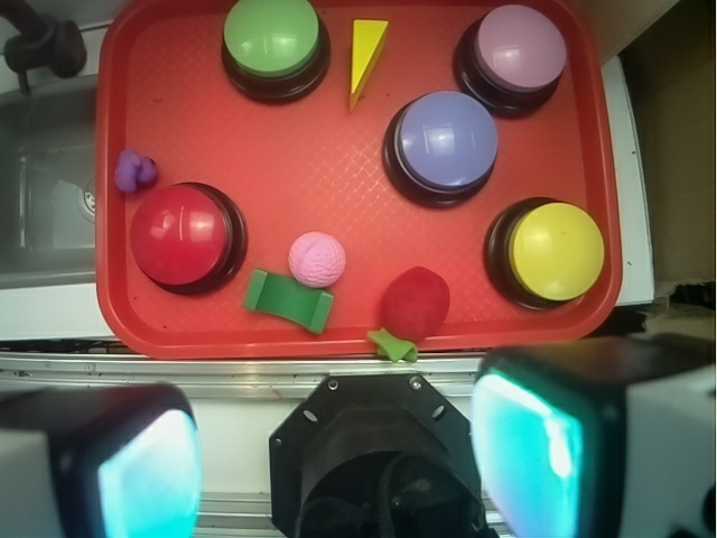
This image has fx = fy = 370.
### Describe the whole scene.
A red tray with rounded corners sits beside a grey sink, holding green, pink, blue, red and yellow buttons on black bases. Among them are a yellow wedge, a green block with a curved cutout, a textured pink ball, a lumpy purple object and a soft red toy with a green part. Two blurry gripper fingers with glowing teal pads reach in from the bottom of the view.

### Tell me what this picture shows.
A red tray holding five colorful dome-topped buttons and a few small toys and blocks is seen from above, with a gripper at the bottom of the view.

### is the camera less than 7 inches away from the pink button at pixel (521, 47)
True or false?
false

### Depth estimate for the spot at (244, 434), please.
11.1 inches

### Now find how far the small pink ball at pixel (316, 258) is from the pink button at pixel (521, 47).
8.6 inches

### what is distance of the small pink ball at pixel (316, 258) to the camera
10.3 inches

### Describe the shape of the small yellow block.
It is a long, narrow triangular wedge.

